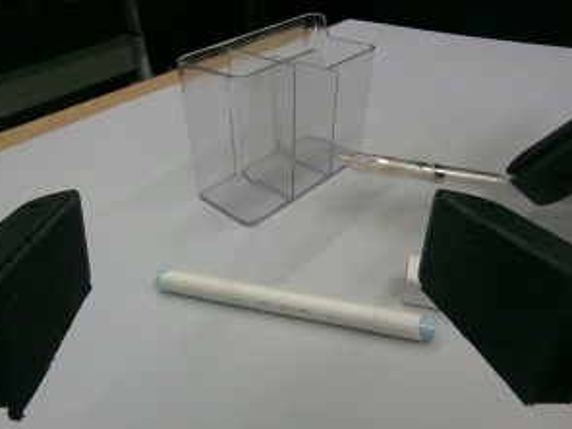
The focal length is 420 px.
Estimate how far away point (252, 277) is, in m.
0.248
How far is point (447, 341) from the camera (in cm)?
20.2
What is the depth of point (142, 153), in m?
0.382
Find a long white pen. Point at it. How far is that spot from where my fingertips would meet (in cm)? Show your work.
Where the fingertips would meet: at (263, 239), depth ~ 11.2 cm
Long white pen: at (395, 323), depth ~ 20.1 cm
Ahead = object depth - fingertip depth = 20.1 - 11.2 = 8.9 cm
Right of the fingertips ~ 7.1 cm
Down from the fingertips ~ 4.2 cm
Straight-line distance = sqrt(ahead**2 + right**2 + down**2) = sqrt(8.9**2 + 7.1**2 + 4.2**2) = 12.1 cm
